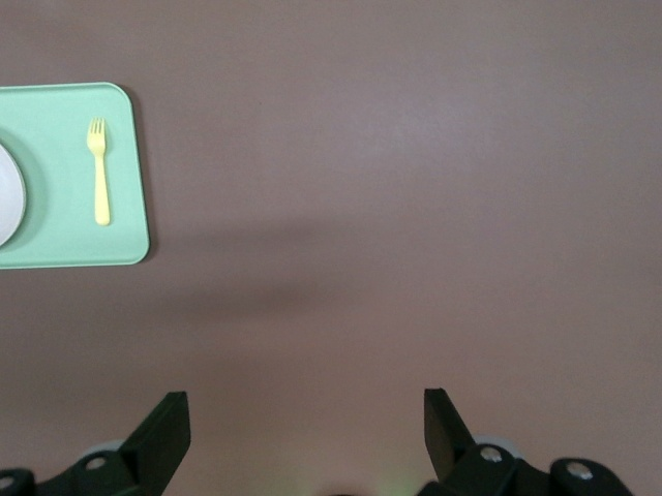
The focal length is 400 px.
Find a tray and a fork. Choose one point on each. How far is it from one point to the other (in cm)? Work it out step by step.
Tray: pixel (44, 119), depth ≈ 57.9 cm
Fork: pixel (97, 126), depth ≈ 57.5 cm
Offset in the image plane ≈ 8.1 cm
Depth offset = 57.9 − 57.5 = 0.4 cm
Total distance = √(offset in the image plane² + depth offset²) = √(8.1² + 0.4²) = 8.1 cm
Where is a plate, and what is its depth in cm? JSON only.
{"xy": [12, 190], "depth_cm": 59.9}
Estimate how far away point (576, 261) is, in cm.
59.3
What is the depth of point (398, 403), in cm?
65.4
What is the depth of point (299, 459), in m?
0.685
